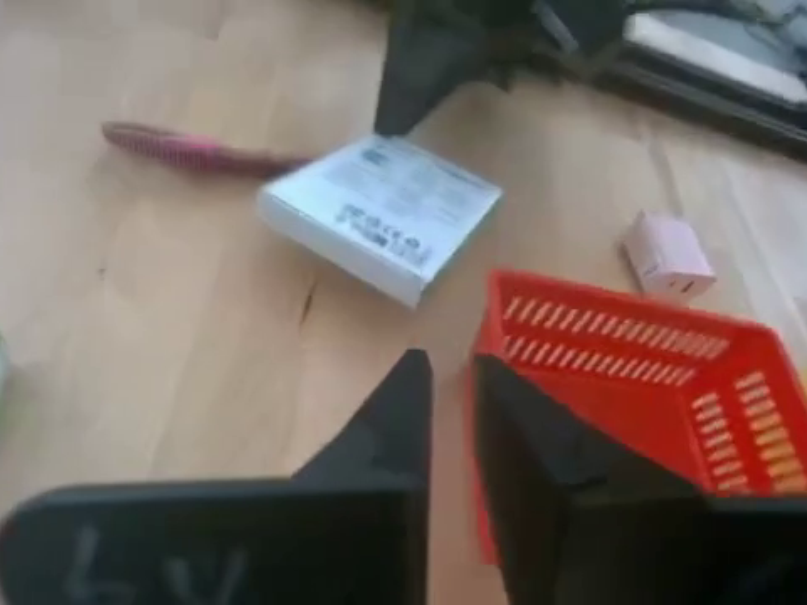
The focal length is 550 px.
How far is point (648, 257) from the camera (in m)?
0.330
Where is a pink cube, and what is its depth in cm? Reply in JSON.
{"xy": [673, 271], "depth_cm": 31.7}
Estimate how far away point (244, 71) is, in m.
0.333
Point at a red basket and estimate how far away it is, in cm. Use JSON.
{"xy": [673, 375], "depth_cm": 27.8}
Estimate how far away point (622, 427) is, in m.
0.270
